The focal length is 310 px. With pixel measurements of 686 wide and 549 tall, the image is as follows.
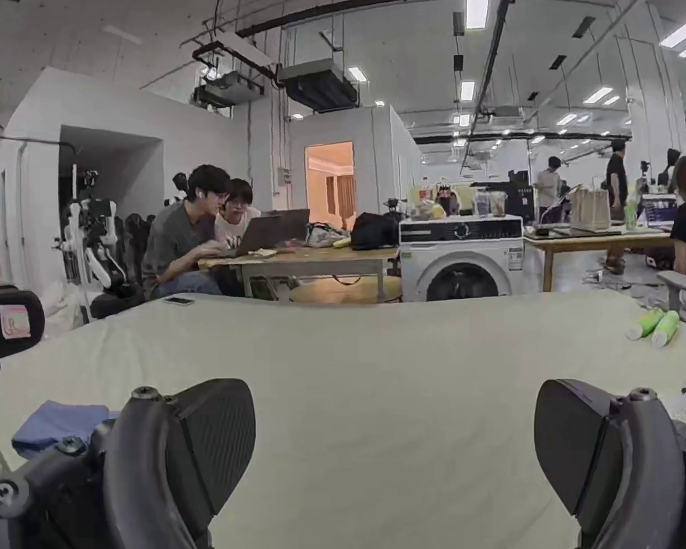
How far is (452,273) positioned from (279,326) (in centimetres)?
83.9

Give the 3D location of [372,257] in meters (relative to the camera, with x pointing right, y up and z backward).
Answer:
(0.122, 0.072, -1.300)

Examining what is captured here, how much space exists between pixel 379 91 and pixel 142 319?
8.611 m

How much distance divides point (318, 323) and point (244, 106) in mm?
6449

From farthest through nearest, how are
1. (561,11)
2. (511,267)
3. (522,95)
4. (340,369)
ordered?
(522,95) → (561,11) → (511,267) → (340,369)

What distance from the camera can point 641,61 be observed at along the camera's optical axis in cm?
306.2

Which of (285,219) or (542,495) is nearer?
(542,495)

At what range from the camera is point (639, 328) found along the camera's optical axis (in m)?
0.526

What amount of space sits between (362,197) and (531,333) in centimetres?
583.3

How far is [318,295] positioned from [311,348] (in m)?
1.059

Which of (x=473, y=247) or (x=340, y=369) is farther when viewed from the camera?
(x=473, y=247)

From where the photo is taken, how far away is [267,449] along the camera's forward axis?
0.444m

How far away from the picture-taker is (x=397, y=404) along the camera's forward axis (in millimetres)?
536

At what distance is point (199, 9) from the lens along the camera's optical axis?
437.6 centimetres

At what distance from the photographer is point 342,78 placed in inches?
198.76

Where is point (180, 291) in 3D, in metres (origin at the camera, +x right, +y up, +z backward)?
(-0.843, -0.106, -1.508)

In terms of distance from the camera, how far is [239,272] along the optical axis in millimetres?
1743

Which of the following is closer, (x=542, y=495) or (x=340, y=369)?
(x=542, y=495)

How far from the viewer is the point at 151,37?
495.3cm

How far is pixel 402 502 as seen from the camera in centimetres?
32.1

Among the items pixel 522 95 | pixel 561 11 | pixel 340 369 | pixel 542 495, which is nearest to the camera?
pixel 542 495

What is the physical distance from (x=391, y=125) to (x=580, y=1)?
16.576ft

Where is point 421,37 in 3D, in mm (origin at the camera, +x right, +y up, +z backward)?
(1671, 5599, -5825)
